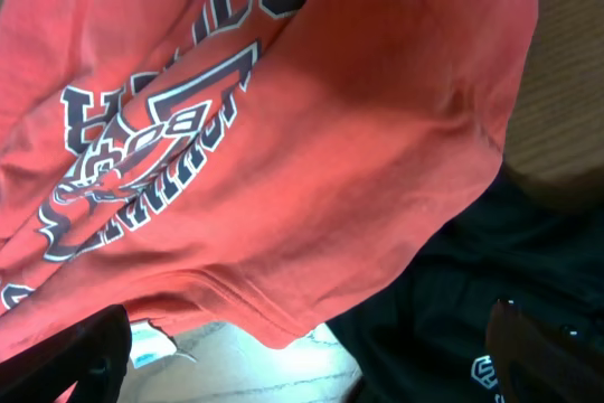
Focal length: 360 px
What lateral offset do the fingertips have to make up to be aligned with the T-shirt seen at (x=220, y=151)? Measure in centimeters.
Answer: Left by 5.0 cm
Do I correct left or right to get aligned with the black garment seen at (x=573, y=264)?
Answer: Right
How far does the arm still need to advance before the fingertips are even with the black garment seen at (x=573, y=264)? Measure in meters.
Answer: 0.122 m
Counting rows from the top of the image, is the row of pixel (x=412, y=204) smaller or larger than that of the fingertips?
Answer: Smaller
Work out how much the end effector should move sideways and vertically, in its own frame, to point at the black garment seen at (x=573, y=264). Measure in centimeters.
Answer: Right by 17.1 cm, then down by 6.2 cm
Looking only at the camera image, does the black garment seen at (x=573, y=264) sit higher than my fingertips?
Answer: Yes
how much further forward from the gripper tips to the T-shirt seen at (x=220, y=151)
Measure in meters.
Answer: 0.132 m
